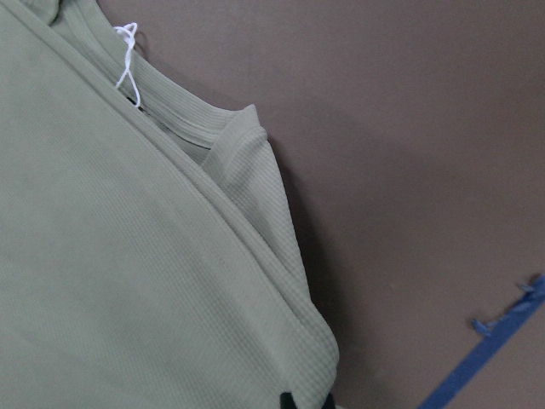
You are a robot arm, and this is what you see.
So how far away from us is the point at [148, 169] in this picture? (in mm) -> Its depth is about 236 millimeters.
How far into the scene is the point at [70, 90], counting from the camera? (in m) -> About 0.267 meters.
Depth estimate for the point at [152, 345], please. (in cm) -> The camera is 23.0 centimeters from the point at [152, 345].
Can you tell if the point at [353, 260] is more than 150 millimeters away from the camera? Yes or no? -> Yes
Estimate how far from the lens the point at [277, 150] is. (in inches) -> Close to 9.6 inches.
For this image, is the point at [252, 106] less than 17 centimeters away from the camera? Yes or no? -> No
